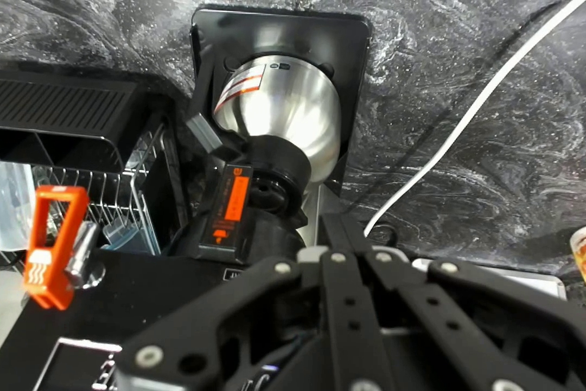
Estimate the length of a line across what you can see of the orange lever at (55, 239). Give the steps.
Physical size ≈ 6.8 cm
Edges: (45, 308), (63, 186)
Size in the image = sqrt((63 - 45)^2 + (308 - 186)^2) = 123 px
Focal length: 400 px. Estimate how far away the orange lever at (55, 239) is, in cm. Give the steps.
Distance from the camera = focal length * physical size / size in the image = 400 * 6.8 / 123 = 22.1 cm
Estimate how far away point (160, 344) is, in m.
0.089
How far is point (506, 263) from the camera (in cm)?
77.2
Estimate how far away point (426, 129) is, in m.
0.575
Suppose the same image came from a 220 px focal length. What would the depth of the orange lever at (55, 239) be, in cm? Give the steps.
Distance from the camera = focal length * physical size / size in the image = 220 * 6.8 / 123 = 12.2 cm
